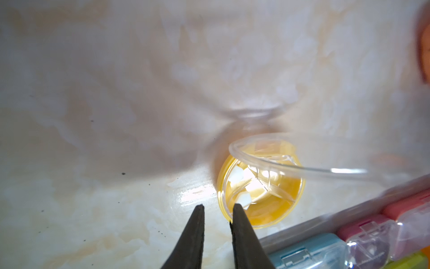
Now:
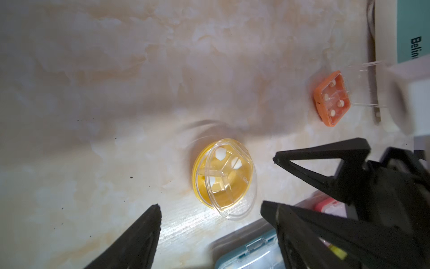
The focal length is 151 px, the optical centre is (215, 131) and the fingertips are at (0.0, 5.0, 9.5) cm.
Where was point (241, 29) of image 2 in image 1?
out of view
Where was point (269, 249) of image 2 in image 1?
[315, 264]
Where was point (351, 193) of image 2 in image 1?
out of view
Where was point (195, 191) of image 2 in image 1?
[220, 200]
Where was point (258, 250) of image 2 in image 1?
[300, 264]
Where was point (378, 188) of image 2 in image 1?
out of view
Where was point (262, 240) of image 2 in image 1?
[305, 253]
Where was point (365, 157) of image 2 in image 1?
out of view
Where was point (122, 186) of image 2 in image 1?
[113, 185]
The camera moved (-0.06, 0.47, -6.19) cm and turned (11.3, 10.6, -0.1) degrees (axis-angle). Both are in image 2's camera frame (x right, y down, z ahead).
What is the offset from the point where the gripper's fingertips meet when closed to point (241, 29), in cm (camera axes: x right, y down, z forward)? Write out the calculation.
Same point in image 1: out of view, so can't triangulate
Estimated depth ≈ 18.7 cm
Right of the camera ≈ 3.3 cm
Down from the camera ≈ -11.8 cm
From the fingertips = (right, down, depth) - fingertips = (3.3, -11.8, 18.7) - (0.0, 5.0, 9.5) = (3.3, -16.8, 9.2) cm
Is that point where the fingertips would close? no
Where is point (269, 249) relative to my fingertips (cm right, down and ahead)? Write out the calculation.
Same point in image 1: (315, 264)
Lens distortion: small
Without the rotation = (315, 264) rotated by (-11.3, -10.6, 0.1) degrees = (295, 308)
Shift in y = 308 - 249 = 59 px
Pixels from centre = 308 - 131 = 177 px
Depth = (focal length × move down - pixels from centre × move ahead) / shift = (151 × 0.47 - 177 × (-6.19)) / 59 = (70.97 - (-1095.63)) / 59 = 1166.6 / 59 = 19.8 cm
Right of the camera ≈ 7.1 cm
Down from the camera ≈ 14.6 cm
From the fingertips = (right, down, depth) - fingertips = (7.1, 14.6, 19.8) - (0.0, 5.0, 9.5) = (7.1, 9.6, 10.3) cm
Is that point where the fingertips would close? no
